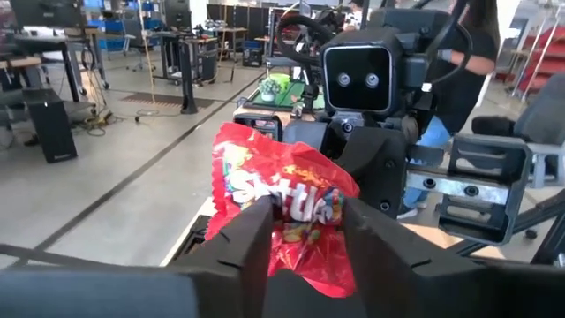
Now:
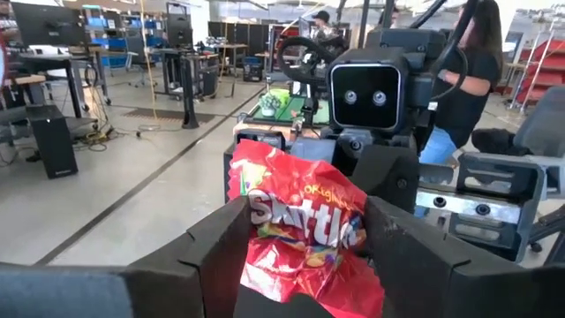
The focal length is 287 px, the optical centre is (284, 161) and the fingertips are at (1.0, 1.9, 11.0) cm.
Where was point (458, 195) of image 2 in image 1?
[448, 177]
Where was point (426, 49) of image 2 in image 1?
[430, 30]
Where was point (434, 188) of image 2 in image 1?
[426, 170]
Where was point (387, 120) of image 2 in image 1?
[380, 102]
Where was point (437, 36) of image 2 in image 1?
[441, 16]
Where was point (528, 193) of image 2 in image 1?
[516, 174]
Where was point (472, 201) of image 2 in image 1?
[461, 183]
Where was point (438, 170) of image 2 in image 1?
[430, 152]
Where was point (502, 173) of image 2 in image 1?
[493, 155]
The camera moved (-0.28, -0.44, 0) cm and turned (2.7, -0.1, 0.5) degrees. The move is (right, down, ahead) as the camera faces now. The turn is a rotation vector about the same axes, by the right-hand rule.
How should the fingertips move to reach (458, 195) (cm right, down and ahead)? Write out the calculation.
In image 1: (448, 177)
Lens distortion: small
Without the rotation = (448, 177) rotated by (-2.7, 0.1, -0.5) degrees = (449, 189)
Parallax in x = 449 - 458 = -9 px, too small to triangulate
Depth ≈ 16.2 cm
Right of the camera ≈ 10.0 cm
Down from the camera ≈ 2.0 cm
From the fingertips = (right, down, depth) - fingertips = (10.0, 2.0, 16.2) - (1.0, 1.9, 11.0) = (9.0, 0.1, 5.2) cm
Between the fingers? no
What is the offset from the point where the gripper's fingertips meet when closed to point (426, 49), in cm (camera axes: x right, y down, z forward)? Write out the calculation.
In image 1: (430, 30)
Lens distortion: small
Without the rotation = (430, 30) rotated by (-2.7, 0.1, -0.5) degrees = (427, 45)
Parallax in y = 45 - 49 = -4 px, too small to triangulate
Depth ≈ 21.7 cm
Right of the camera ≈ 10.9 cm
Down from the camera ≈ -8.6 cm
From the fingertips = (right, down, depth) - fingertips = (10.9, -8.6, 21.7) - (1.0, 1.9, 11.0) = (9.9, -10.5, 10.7) cm
Between the fingers? no
